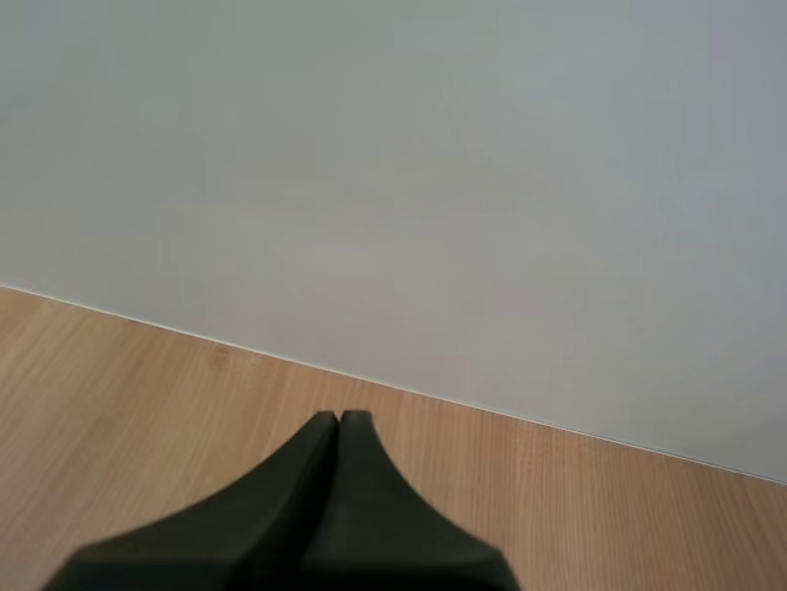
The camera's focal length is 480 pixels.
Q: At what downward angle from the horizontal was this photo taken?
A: About 48°.
